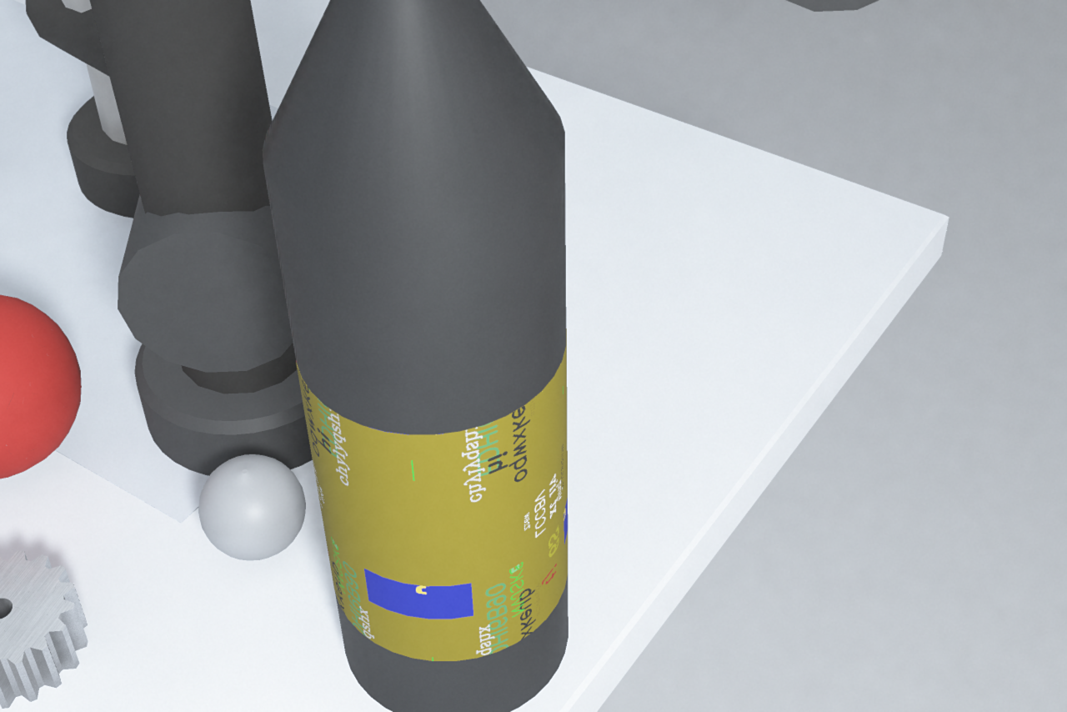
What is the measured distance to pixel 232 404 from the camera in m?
0.659

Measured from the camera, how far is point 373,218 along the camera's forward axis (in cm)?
42.4

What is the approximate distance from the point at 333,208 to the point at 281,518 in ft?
0.734

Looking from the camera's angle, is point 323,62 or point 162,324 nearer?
point 323,62

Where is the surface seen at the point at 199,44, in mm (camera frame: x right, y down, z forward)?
(-117, -109, 552)

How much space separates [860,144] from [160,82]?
161.6cm

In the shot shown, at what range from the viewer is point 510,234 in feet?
1.435

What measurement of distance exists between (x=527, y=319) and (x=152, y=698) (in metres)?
0.239

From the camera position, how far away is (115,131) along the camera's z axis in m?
0.795

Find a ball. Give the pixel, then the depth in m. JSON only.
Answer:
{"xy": [252, 507], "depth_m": 0.614}

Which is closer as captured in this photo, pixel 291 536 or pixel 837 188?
pixel 291 536

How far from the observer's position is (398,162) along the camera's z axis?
1.376 feet

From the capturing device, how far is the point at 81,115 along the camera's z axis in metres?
0.818

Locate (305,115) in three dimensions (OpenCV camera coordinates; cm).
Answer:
(-6.2, -6.6, 42.9)

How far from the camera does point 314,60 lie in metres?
0.427

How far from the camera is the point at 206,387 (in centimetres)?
66.6

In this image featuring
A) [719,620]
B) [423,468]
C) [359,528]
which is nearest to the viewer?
[423,468]

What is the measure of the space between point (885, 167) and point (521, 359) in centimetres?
163.7
